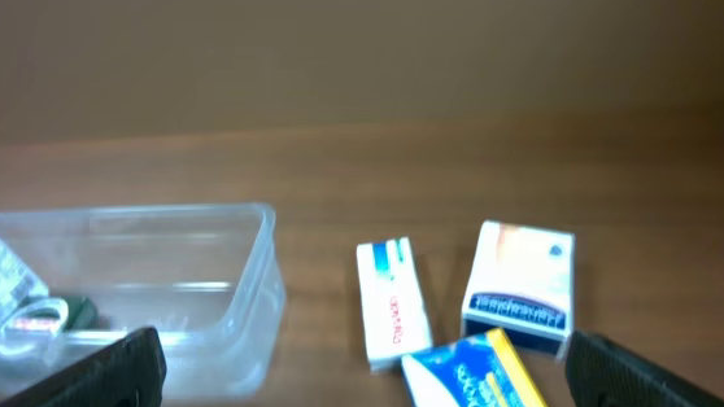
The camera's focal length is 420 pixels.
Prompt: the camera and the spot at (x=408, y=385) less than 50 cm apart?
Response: Yep

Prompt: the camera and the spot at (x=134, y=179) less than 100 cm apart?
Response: Yep

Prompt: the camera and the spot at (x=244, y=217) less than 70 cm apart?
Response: Yep

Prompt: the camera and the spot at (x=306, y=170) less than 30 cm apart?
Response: Nope

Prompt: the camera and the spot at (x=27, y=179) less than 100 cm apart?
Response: Yep

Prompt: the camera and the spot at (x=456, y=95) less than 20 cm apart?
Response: Nope

